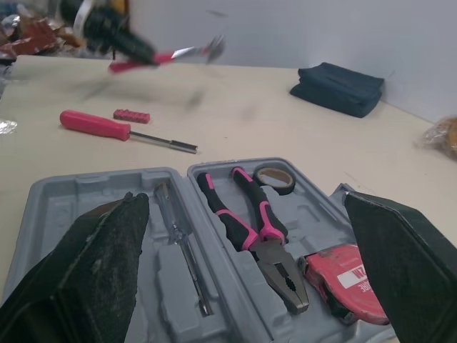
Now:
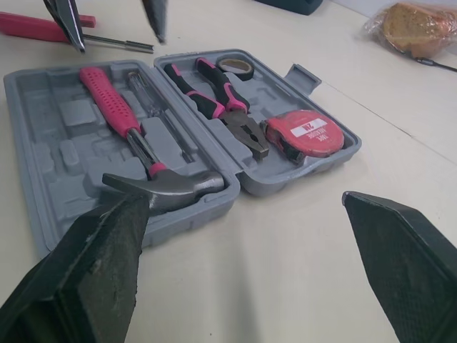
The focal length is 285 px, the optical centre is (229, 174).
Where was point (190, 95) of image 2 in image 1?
[220, 215]
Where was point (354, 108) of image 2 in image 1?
hidden
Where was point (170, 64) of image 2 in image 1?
[204, 173]
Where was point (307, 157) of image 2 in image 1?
[360, 322]
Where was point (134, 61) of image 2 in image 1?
[167, 169]
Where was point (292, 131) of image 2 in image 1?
[339, 278]
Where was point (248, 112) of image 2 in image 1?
[286, 241]
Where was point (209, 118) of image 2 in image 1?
[238, 249]
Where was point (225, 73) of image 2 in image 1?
[262, 187]
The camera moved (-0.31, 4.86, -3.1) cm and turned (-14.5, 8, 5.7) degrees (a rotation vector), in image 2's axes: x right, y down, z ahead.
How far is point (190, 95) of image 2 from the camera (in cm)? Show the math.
In image 1: (220, 215)
Lens distortion: small
Without the rotation = (220, 215) rotated by (14.5, -8, -5.7) degrees = (180, 145)
Parallax in y = 145 - 95 = 50 px
Pixels from centre = 145 - 174 = -29 px
Depth = (focal length * move down - pixels from centre * move ahead) / parallax = (285 * 4.86 - (-29) * (-3.1)) / 50 = (1385.1 - 89.9) / 50 = 1295.2 / 50 = 25.9 cm
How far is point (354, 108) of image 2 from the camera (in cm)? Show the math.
In image 1: hidden, so can't triangulate
Depth by eye ≈ 33.3 cm
